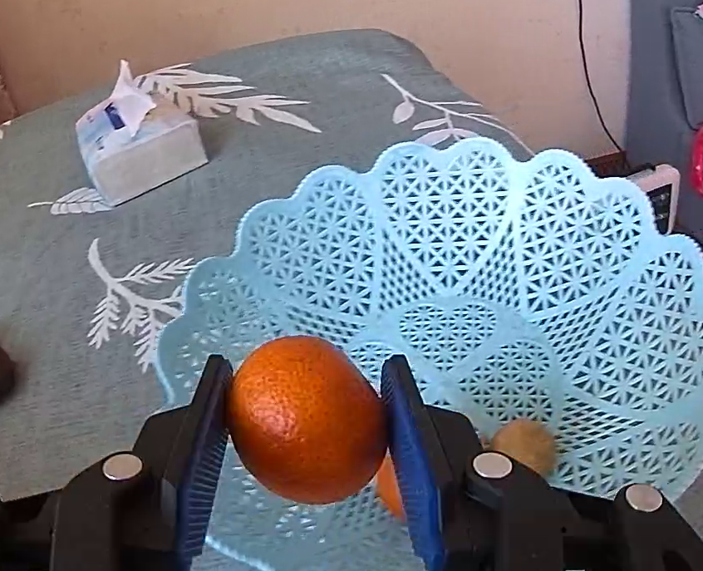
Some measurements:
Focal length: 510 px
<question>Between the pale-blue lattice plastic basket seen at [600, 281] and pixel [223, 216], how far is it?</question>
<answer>244 millimeters</answer>
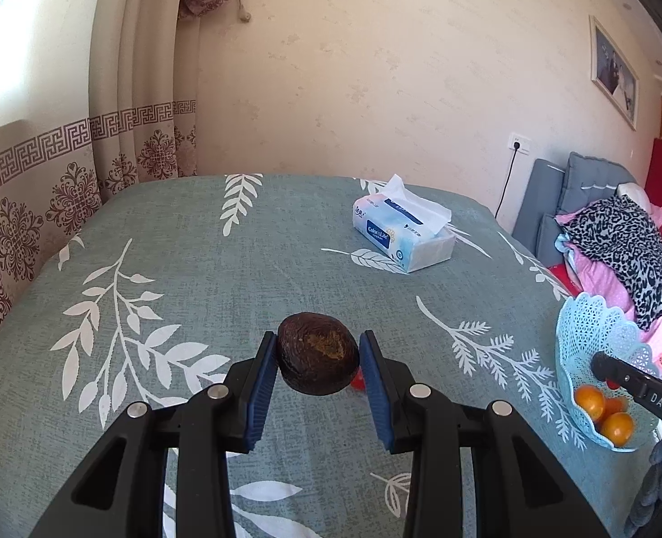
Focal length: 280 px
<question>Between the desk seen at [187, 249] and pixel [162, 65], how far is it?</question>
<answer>555 millimeters</answer>
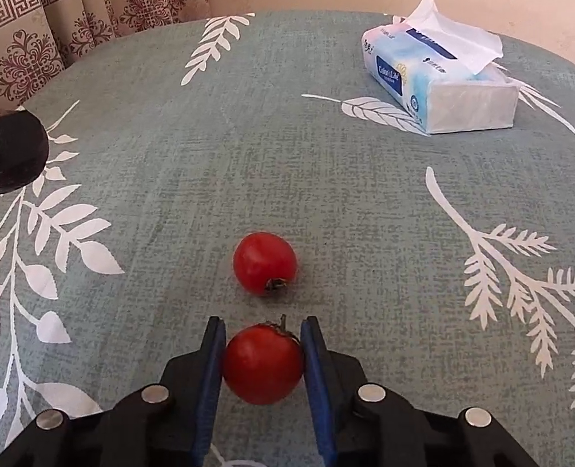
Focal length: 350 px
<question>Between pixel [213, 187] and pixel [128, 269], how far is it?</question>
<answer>74 millimeters</answer>
